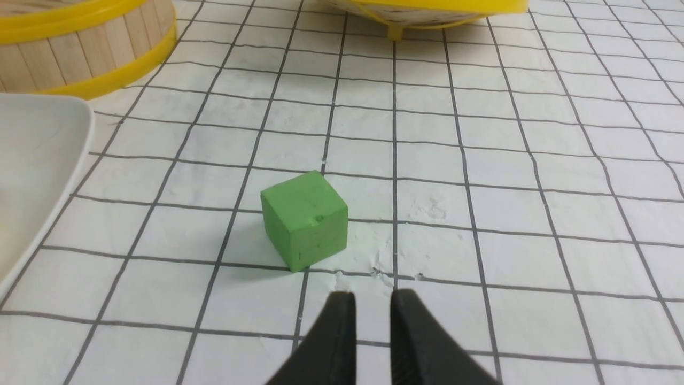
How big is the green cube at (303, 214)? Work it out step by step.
Physical span ~ 4.7 cm
Edges: (287, 180), (325, 258)
Apparent span = sqrt((325 - 287)**2 + (258 - 180)**2) = 87 px
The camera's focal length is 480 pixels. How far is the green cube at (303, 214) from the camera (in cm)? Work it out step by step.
Depth = focal length * physical span / apparent span = 480 * 4.7 / 87 = 25.9 cm
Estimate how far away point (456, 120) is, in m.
0.368
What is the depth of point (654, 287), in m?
0.265
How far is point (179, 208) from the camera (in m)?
0.290
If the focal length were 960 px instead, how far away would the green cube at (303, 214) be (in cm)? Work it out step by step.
Depth = focal length * physical span / apparent span = 960 * 4.7 / 87 = 51.9 cm
